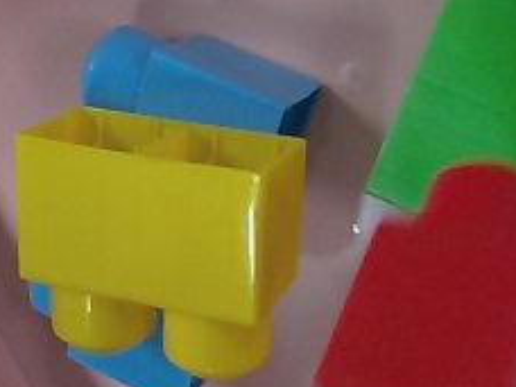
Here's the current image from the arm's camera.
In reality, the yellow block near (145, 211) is 7 cm wide.
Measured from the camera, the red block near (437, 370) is 19 cm away.
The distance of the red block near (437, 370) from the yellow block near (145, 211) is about 8 cm.
